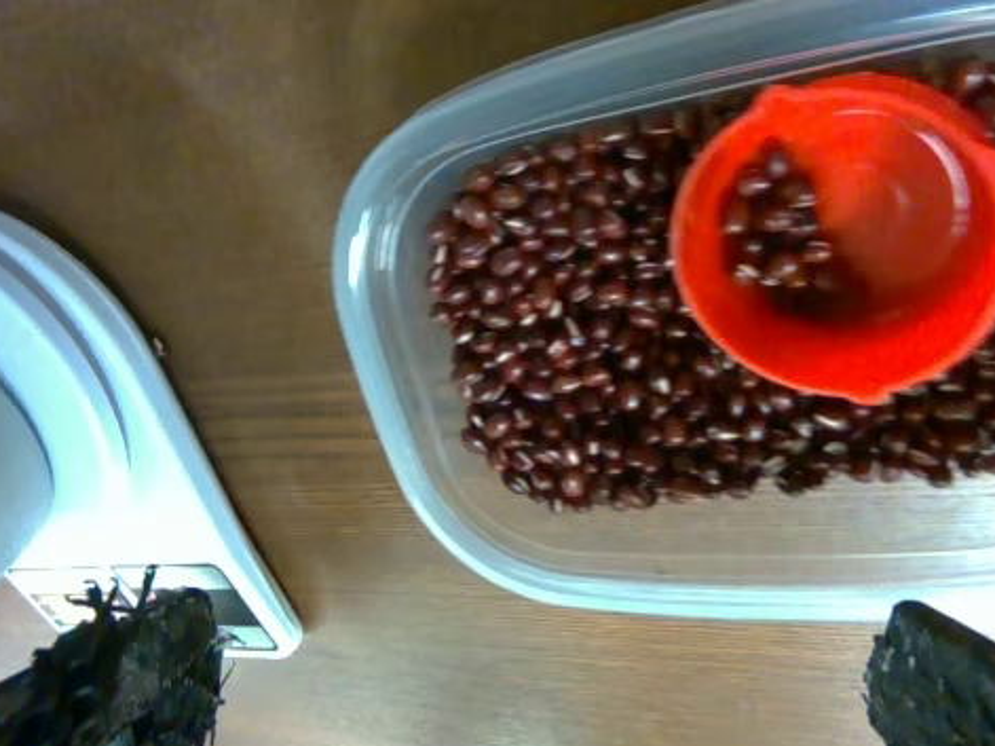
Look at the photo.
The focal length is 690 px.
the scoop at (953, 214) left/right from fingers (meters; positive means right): +0.073
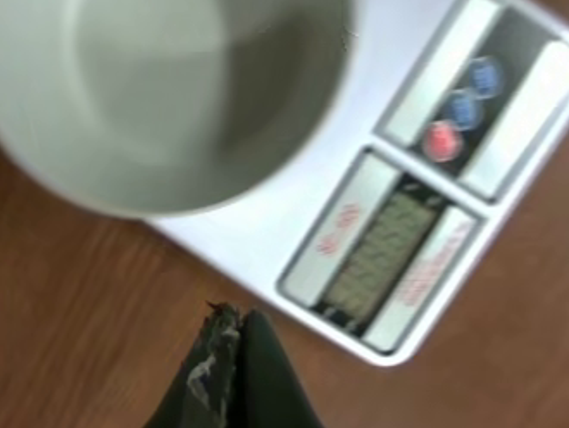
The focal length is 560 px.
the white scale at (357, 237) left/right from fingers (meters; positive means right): +0.043
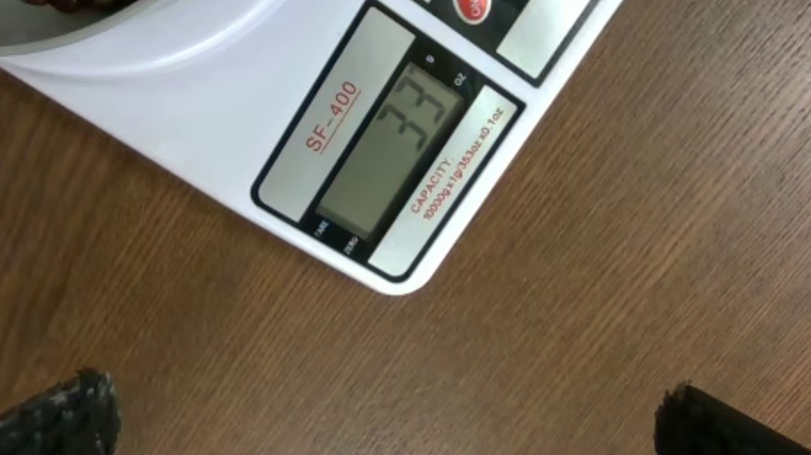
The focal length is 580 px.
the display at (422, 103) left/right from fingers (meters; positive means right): +0.008
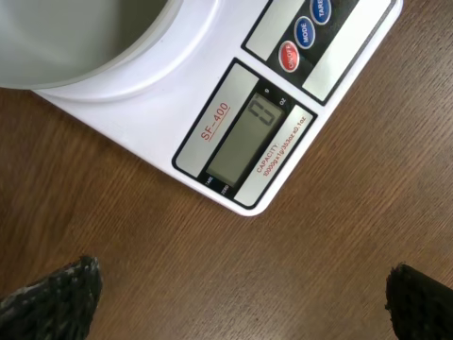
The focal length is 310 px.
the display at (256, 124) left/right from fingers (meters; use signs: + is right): +0.004
